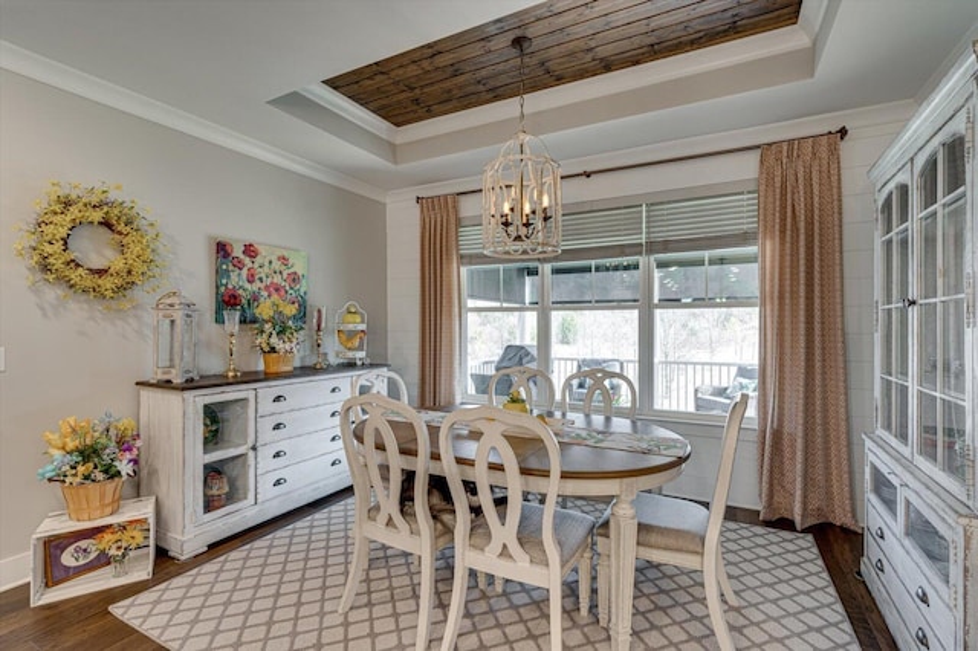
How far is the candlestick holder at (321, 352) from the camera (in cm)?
390.3
